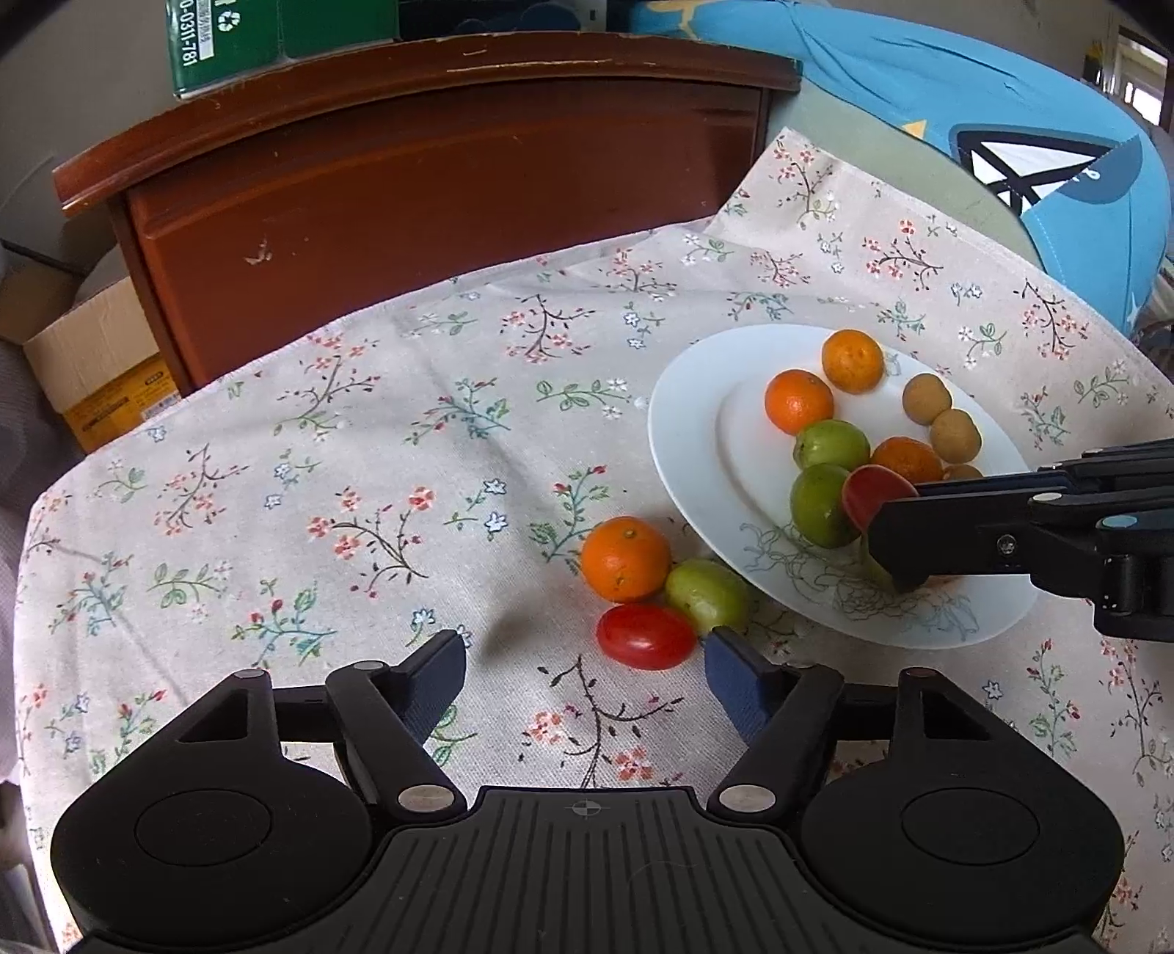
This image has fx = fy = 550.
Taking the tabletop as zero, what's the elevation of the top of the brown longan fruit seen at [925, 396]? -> Approx. 1.0 inches.
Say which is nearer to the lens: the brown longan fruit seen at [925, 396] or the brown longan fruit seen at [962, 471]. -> The brown longan fruit seen at [962, 471].
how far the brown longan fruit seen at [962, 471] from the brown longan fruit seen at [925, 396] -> Approx. 2.4 inches.
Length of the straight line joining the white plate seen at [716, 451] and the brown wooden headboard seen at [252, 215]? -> Approx. 10.3 inches.
